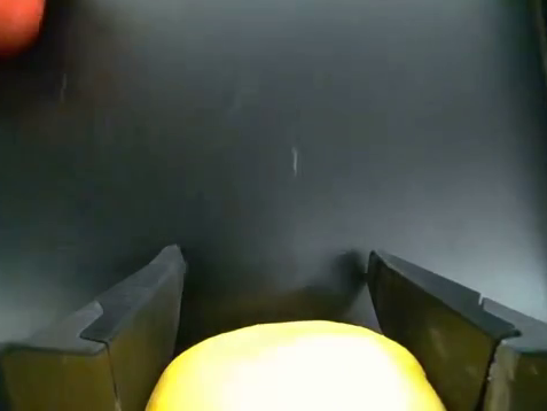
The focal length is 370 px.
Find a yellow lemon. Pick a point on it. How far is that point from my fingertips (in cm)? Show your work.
Where the fingertips would meet: pixel (283, 268), depth ≈ 10.9 cm
Yellow lemon: pixel (292, 365), depth ≈ 7.0 cm
Forward = object depth − fingertip depth = 7.0 − 10.9 = -3.9 cm
Right of the fingertips ≈ -0.2 cm
Down from the fingertips ≈ 1.2 cm
Distance = √(forward² + right² + down²) = √((-3.9)² + (-0.2)² + 1.2²) = 4.1 cm
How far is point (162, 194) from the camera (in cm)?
11.4
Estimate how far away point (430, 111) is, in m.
0.122
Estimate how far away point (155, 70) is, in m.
0.117
